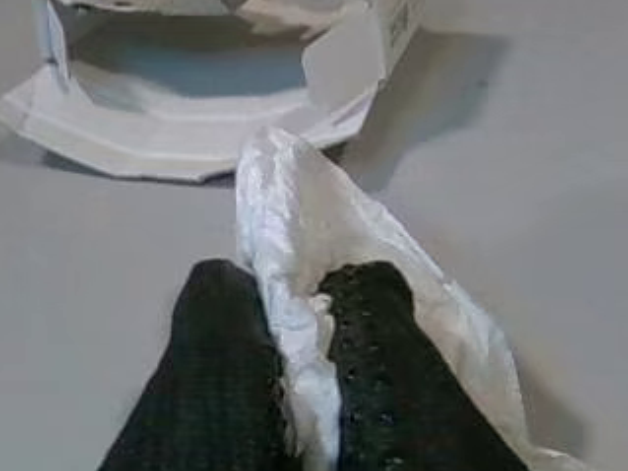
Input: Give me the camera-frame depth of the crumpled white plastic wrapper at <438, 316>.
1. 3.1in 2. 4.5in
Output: 2.
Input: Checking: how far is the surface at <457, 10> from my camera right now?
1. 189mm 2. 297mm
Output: 2.
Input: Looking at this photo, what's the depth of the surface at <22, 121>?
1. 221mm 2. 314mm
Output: 1.
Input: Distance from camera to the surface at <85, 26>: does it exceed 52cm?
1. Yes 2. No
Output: 2.
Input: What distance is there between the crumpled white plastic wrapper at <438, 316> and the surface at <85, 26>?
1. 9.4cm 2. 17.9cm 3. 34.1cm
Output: 2.
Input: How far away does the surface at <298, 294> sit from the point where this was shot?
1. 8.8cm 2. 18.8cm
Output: 1.
